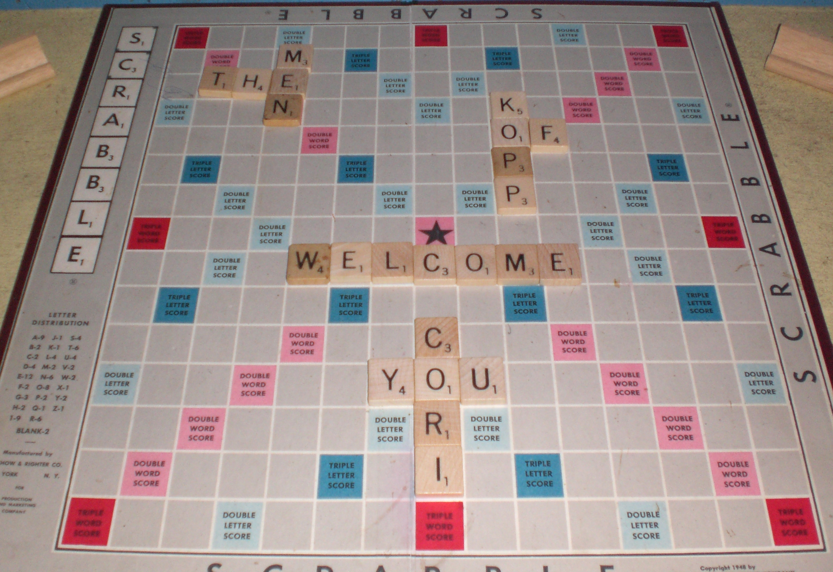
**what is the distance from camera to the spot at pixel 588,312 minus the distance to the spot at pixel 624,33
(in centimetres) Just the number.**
-6.5

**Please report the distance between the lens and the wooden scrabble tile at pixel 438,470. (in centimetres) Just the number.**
25.8

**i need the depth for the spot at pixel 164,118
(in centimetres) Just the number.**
32.7

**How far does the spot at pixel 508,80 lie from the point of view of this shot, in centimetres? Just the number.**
33.7

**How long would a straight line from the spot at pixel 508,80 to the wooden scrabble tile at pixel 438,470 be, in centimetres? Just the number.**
19.9

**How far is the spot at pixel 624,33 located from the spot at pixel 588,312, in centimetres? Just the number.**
16.4

